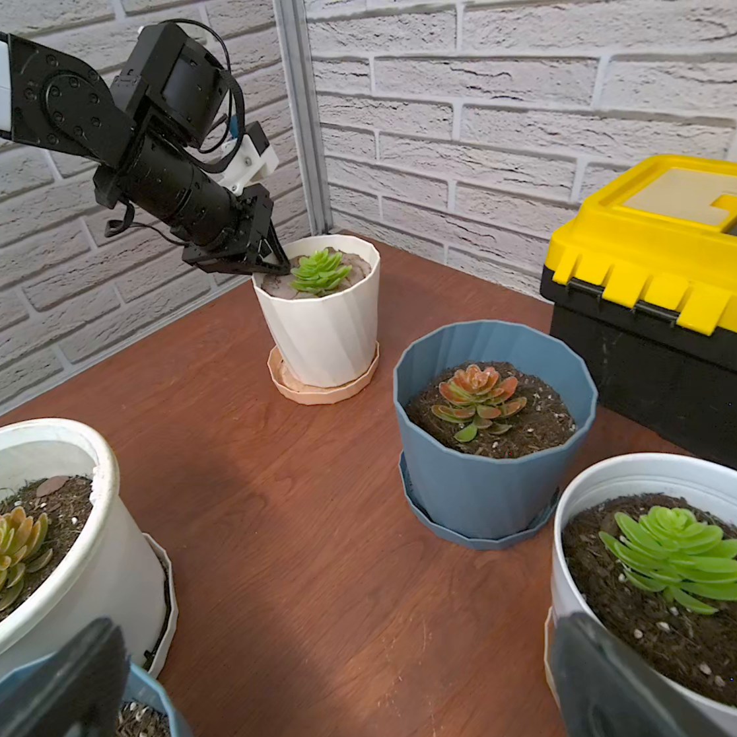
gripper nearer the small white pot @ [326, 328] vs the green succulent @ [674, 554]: the green succulent
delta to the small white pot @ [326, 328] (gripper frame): left: 19 mm; down: 61 mm; forward: 364 mm
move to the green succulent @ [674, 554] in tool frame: right: 171 mm; down: 86 mm; forward: 109 mm
